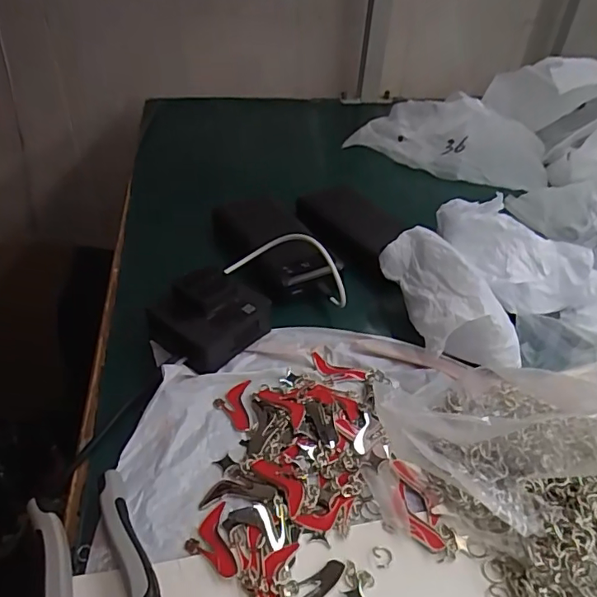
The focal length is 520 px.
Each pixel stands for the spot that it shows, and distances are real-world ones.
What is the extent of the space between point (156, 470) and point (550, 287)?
0.343 metres

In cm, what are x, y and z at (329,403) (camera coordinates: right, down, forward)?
(2.3, 7.8, 37.7)

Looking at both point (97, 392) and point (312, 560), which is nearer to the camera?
point (312, 560)

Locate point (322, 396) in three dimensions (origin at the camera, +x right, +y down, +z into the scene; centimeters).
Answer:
(1.8, 7.3, 38.3)

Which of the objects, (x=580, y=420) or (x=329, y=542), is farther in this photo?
(x=580, y=420)

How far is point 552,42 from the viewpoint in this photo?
925 mm

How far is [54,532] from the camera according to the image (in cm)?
27.6

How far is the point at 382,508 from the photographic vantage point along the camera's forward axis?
31.5cm

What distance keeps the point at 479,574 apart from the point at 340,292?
0.237 metres

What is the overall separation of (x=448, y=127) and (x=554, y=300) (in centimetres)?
36.2

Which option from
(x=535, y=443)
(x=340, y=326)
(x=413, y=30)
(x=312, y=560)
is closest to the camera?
(x=312, y=560)

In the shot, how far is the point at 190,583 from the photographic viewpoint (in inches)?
10.96

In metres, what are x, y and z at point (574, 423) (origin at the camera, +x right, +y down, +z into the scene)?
(0.184, 0.083, 0.341)

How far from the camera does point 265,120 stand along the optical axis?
0.939 m

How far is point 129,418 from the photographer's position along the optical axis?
357 mm

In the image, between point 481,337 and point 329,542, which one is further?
point 481,337

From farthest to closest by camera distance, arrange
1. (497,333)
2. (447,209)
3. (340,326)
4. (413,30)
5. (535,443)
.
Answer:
(413,30) → (447,209) → (340,326) → (497,333) → (535,443)

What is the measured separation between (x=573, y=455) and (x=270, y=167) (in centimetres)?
83.3

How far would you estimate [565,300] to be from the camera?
43.7 cm

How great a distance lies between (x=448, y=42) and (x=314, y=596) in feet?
3.409

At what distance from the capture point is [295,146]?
39.95 inches

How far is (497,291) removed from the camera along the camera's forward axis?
43.7 cm

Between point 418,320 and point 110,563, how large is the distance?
0.274m
